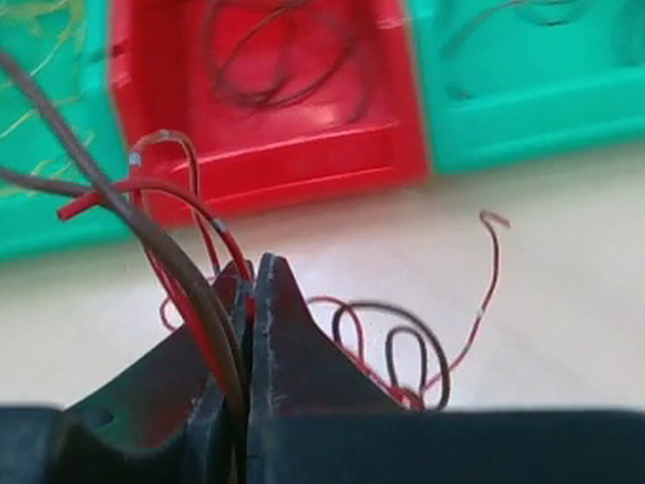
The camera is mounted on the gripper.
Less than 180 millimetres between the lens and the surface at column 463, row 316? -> no
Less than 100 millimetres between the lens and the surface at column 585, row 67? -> no
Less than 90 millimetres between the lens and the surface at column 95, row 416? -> yes
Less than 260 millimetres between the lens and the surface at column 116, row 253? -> no
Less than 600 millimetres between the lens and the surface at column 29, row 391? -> yes
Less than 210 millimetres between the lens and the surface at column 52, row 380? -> no
